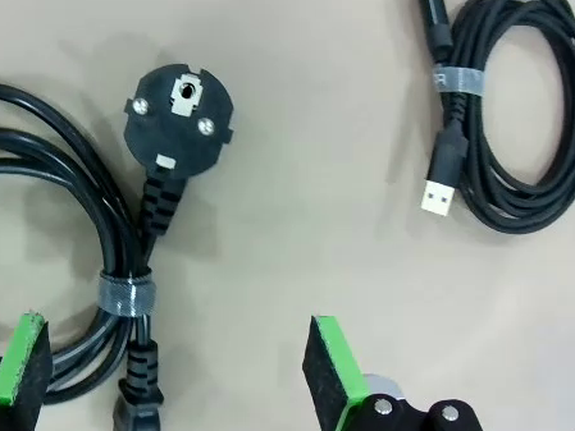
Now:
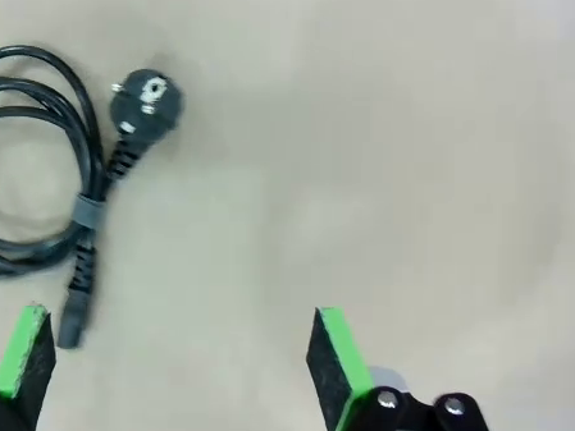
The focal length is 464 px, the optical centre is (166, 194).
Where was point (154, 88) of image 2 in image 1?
moved
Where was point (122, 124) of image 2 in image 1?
moved
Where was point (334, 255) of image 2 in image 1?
out of view
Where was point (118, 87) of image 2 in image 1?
moved
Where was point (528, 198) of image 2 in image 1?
[93, 49]
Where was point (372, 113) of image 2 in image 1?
out of view
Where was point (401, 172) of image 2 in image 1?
out of view
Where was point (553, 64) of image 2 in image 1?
out of view
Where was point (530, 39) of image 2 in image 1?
out of view
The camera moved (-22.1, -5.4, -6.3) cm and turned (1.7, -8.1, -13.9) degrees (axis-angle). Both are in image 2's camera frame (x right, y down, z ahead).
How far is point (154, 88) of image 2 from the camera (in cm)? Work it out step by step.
Same point in image 1: it moved, so can't triangulate
Estimated depth ≈ 21.9 cm
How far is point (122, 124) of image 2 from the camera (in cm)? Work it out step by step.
Same point in image 1: it moved, so can't triangulate
Estimated depth ≈ 22.5 cm
